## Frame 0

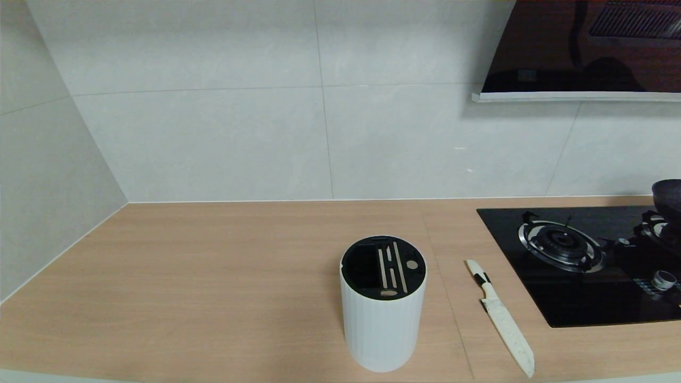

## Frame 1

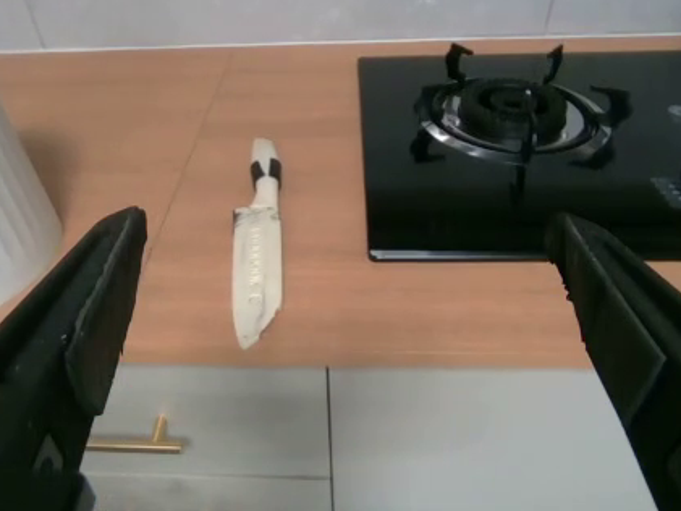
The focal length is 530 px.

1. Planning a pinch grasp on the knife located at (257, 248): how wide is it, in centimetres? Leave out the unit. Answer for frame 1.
3.9
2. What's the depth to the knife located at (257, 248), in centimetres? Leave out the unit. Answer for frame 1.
42.1
